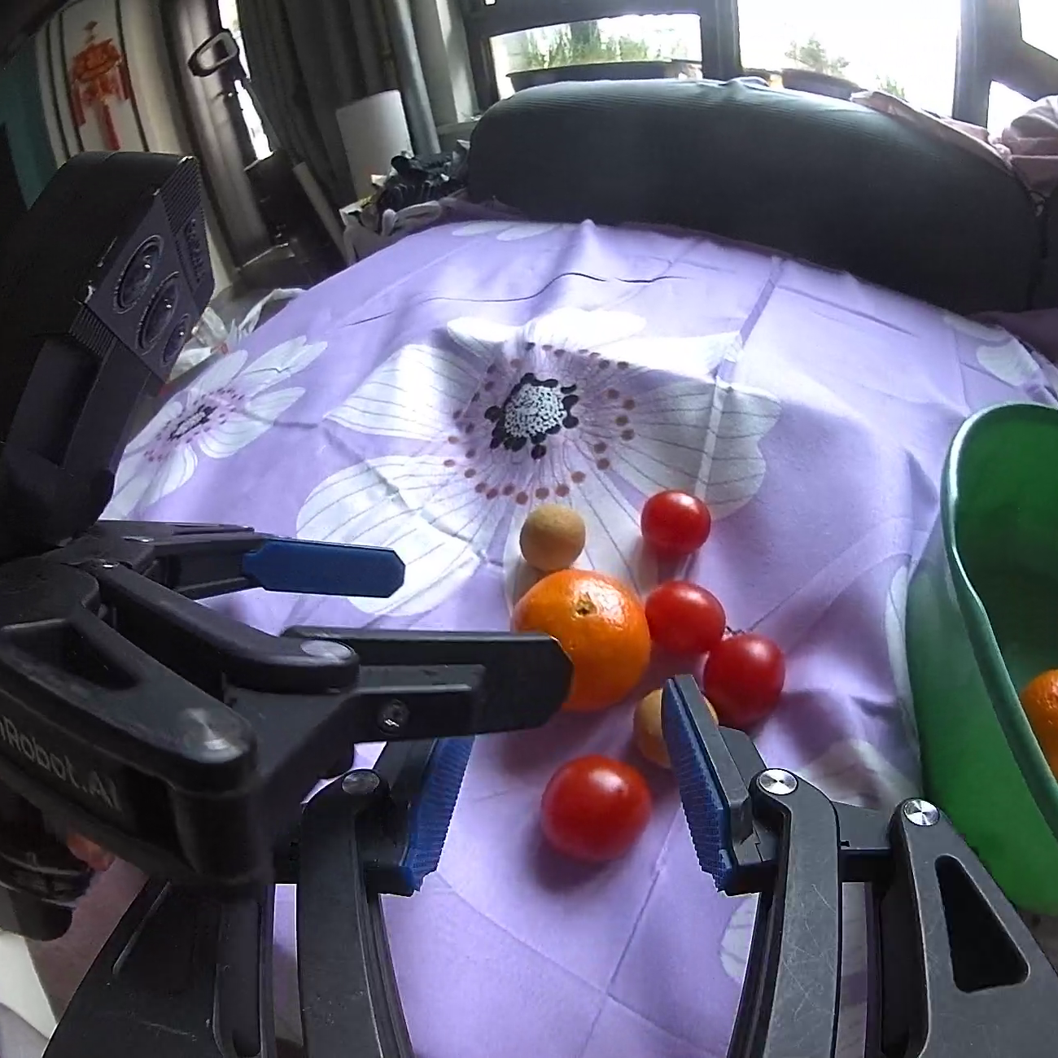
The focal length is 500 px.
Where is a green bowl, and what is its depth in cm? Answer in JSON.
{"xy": [1003, 578], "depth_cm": 17.1}
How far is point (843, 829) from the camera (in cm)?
6.7
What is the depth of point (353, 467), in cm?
22.9
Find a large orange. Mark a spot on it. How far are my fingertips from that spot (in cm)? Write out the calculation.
Where the fingertips would meet: pixel (576, 697), depth: about 12.9 cm
Large orange: pixel (586, 611), depth: about 14.7 cm
Ahead = object depth - fingertip depth = 14.7 - 12.9 = 1.8 cm
Right of the fingertips: about 0.3 cm
Down from the fingertips: about -2.1 cm
Straight-line distance = sqrt(ahead^2 + right^2 + down^2) = sqrt(1.8^2 + 0.3^2 + (-2.1)^2) = 2.8 cm
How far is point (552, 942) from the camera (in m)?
0.110
